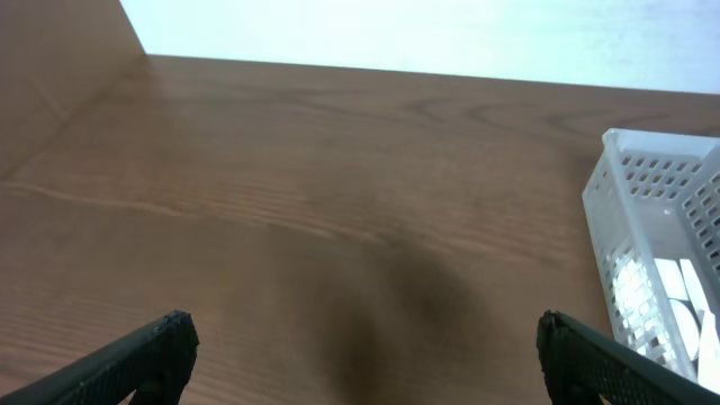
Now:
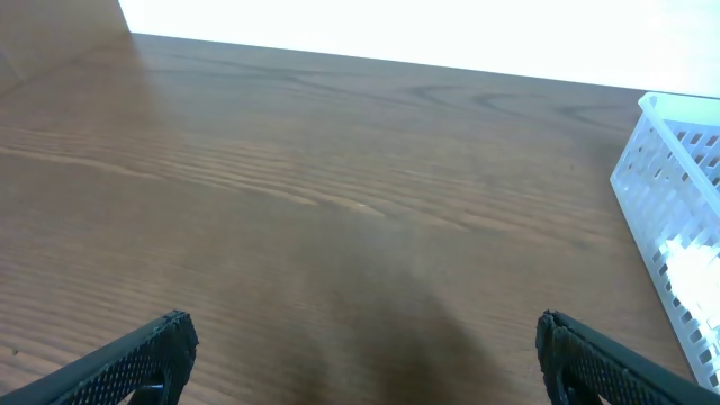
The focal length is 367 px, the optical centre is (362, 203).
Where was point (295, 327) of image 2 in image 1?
[321, 347]
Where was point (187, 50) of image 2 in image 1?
[200, 72]
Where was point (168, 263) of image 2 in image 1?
[218, 297]
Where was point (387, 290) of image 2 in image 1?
[390, 312]
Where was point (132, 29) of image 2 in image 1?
[147, 50]
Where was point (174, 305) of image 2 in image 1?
[229, 332]
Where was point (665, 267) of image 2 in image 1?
[612, 283]
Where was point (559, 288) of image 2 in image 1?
[527, 304]
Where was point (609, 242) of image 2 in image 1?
[573, 259]
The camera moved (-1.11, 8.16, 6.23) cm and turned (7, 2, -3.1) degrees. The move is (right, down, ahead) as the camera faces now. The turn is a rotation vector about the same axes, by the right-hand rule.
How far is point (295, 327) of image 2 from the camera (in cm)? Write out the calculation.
In image 1: (321, 347)
Lens distortion: small
Corrected for the turn = (321, 347) rotated by (-7, -2, 3.1) degrees = (296, 400)
Disparity in y = 400 - 327 = 73 px
Pixels from centre = 400 - 203 = 197 px
Depth = (focal length · move down - pixels from centre · move ahead) / disparity = (367 · 8.16 - 197 · 6.23) / 73 = (2994.72 - 1227.31) / 73 = 1767.41 / 73 = 24.2 cm
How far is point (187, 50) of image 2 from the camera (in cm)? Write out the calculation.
In image 1: (200, 72)
Lens distortion: small
Corrected for the turn = (200, 72) rotated by (-7, -2, 3.1) degrees = (197, 110)
Disparity in y = 110 - 50 = 60 px
Pixels from centre = 110 - 203 = -93 px
Depth = (focal length · move down - pixels from centre · move ahead) / disparity = (367 · 8.16 - (-93) · 6.23) / 60 = (2994.72 - (-579.39)) / 60 = 3574.11 / 60 = 59.6 cm
